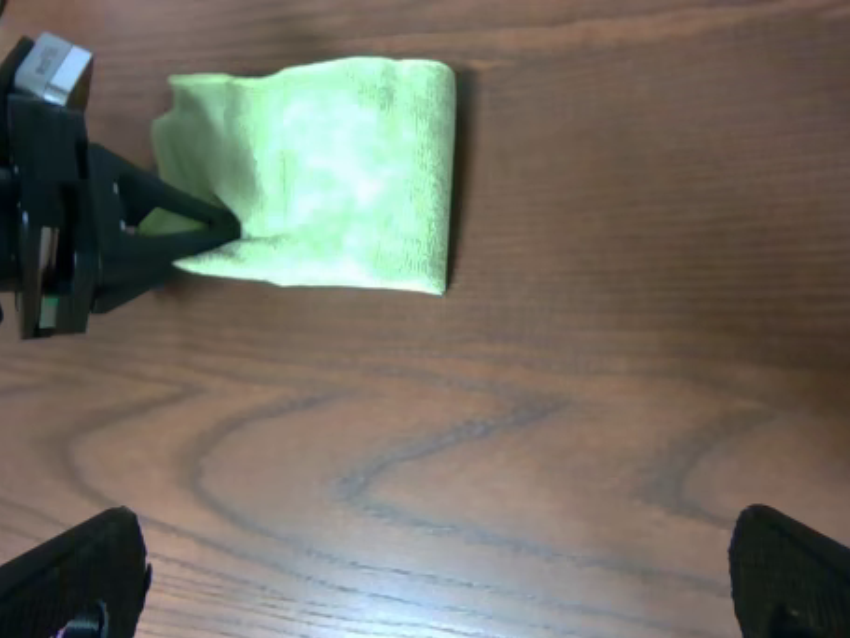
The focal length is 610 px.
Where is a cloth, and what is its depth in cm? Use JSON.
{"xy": [310, 146], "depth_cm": 31.5}
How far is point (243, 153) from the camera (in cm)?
32.4
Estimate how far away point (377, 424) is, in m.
0.29
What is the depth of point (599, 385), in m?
0.26
